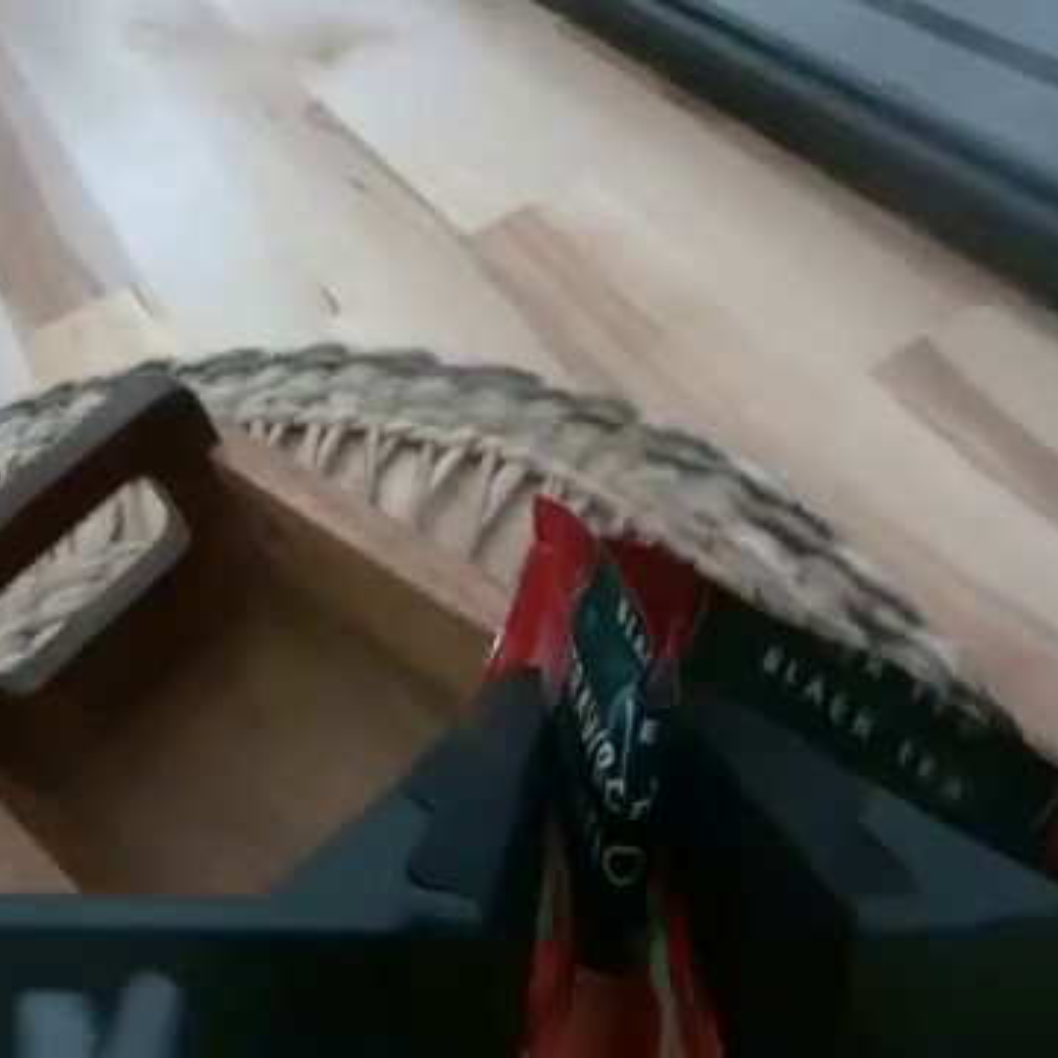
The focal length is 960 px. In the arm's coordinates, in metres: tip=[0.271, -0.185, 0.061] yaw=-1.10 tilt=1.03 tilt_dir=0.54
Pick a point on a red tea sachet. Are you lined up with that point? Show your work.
Red tea sachet: at (601, 771)
Going straight down, the gripper lands at: (622, 900)
Error right in the picture ≈ -0.001 m
Error up in the picture ≈ -0.017 m, ignoring height (the point only appears above the landing spot because of the viewpoint)
Picture right, in the arm's axes = (cos(yaw), sin(yaw)) = (cos(-1.10), sin(-1.10)) = (0.454, -0.891)
Picture up, in the arm's axes = (-sin(yaw), cos(yaw)) = (0.891, 0.454)
Move = error right · picture right + error up · picture up = -0.001 · (0.454, -0.891) + (-0.017) · (0.891, 0.454) = (-0.016, -0.007) m
Target = tip + move = (0.271, -0.185) + (-0.016, -0.007) = (0.255, -0.192) m
Length of the move = √((-0.016)² + (-0.007)²) = 0.017 m
Lined up (within 0.02 m)? 0.017 < 0.02, so yes
